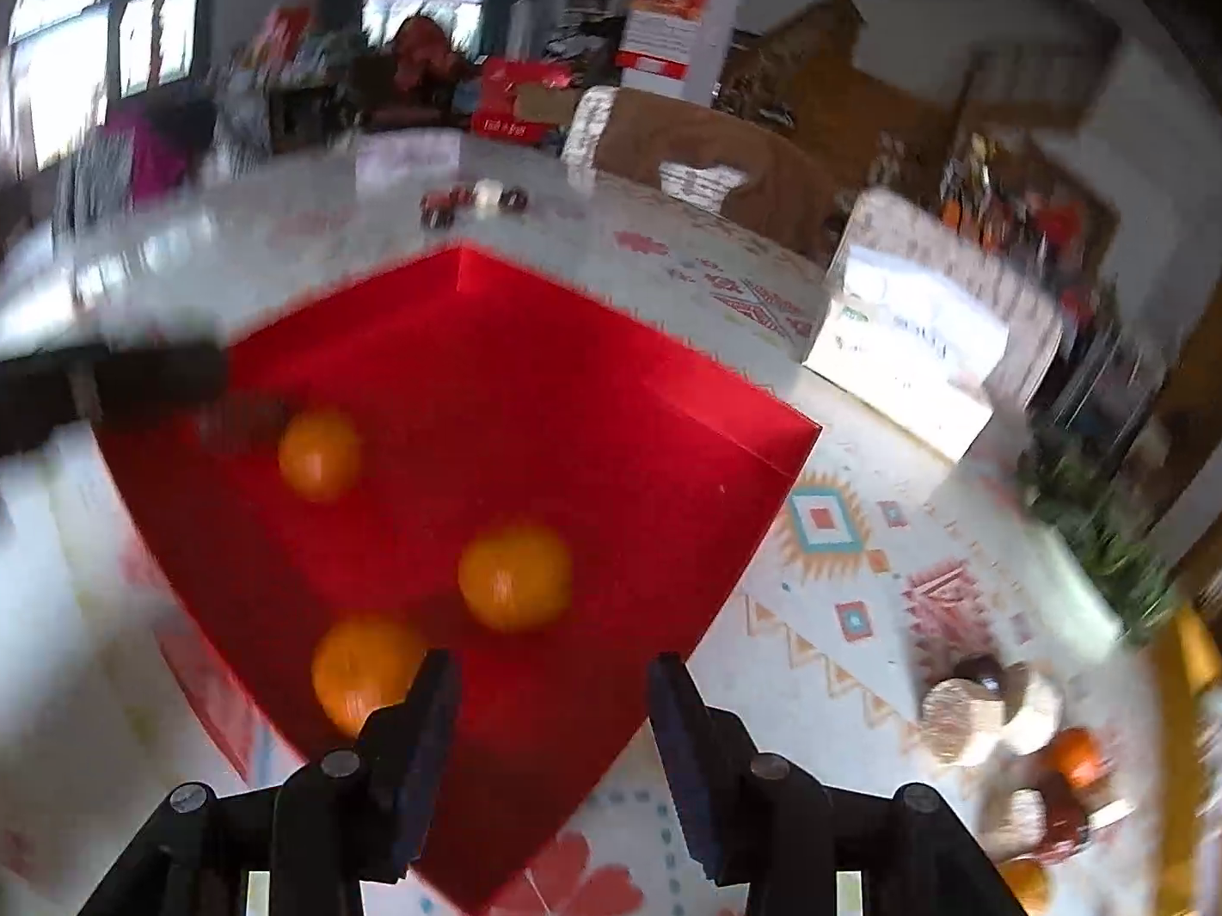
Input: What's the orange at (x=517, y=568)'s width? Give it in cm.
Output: 3.4 centimetres
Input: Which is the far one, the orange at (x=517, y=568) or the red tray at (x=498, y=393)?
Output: the red tray
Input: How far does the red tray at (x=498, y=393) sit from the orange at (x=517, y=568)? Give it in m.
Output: 0.121 metres
